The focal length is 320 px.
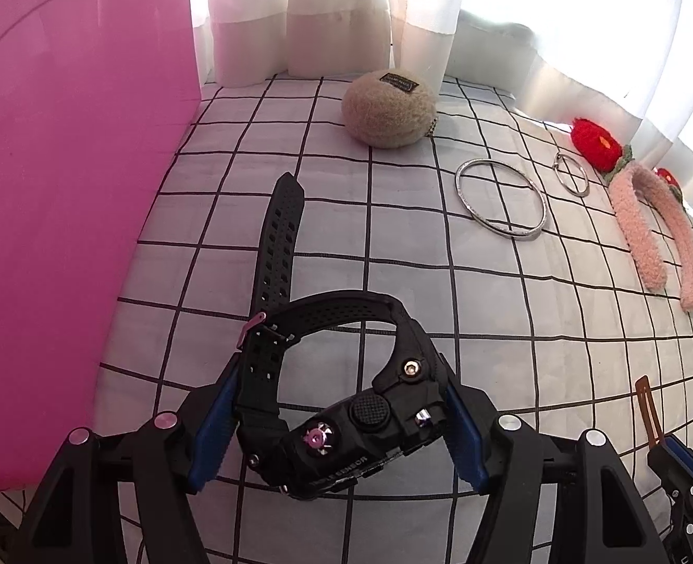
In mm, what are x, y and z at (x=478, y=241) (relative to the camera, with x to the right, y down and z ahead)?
(80, -24, 180)

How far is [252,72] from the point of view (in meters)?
0.240

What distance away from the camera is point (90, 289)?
0.383 ft

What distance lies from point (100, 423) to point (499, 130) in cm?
35.5

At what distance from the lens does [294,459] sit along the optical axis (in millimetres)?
68

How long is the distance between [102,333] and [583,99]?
0.421 metres

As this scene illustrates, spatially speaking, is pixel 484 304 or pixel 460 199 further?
pixel 460 199

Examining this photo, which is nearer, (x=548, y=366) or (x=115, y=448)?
(x=115, y=448)

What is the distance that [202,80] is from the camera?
242mm

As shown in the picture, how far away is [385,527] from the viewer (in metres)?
0.109

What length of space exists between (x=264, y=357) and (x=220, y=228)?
3.82 inches

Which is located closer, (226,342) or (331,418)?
(331,418)

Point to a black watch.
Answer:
(338, 397)

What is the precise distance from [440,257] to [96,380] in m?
0.198

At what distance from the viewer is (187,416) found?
7.5 cm

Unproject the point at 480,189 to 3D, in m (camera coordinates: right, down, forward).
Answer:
(0.094, -0.064, 0.202)

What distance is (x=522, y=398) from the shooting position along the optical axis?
0.139 m

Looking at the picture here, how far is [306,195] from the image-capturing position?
0.187 m
